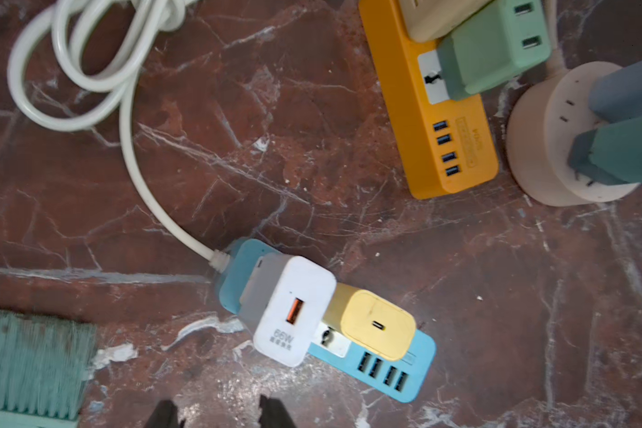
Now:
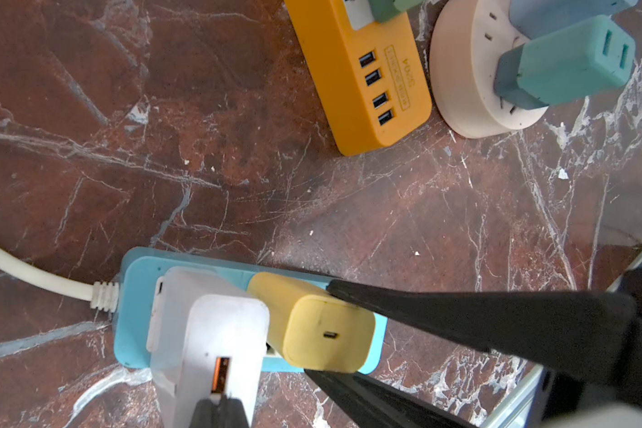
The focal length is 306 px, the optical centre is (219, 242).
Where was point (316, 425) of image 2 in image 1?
[359, 424]
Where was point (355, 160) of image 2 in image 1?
[425, 204]
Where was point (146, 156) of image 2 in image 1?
[260, 172]
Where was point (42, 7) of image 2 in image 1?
[216, 74]
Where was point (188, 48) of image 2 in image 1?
[302, 106]
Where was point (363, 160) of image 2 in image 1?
[432, 205]
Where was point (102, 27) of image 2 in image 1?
[249, 88]
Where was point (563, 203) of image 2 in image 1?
out of view
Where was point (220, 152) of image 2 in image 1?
[312, 178]
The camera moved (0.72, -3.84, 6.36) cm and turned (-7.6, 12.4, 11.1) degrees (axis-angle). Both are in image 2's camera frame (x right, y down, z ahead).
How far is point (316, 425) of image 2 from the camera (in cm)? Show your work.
In image 1: (359, 424)
Lens distortion: small, but non-square pixels can throw off triangulation
Estimated depth ~ 21.6 cm
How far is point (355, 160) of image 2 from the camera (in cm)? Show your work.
In image 1: (425, 204)
Lens distortion: small
Without the rotation = (425, 204) rotated by (7.6, -12.4, -11.1) degrees = (331, 138)
Disparity in x = 331 - 355 = -24 px
Pixels from centre = 331 - 219 = 112 px
Depth = (focal length * move right - pixels from centre * move ahead) / disparity = (306 * 0.72 - 112 * 6.36) / (-24) = (220.32 - 712.32) / (-24) = -492 / (-24) = 20.5 cm
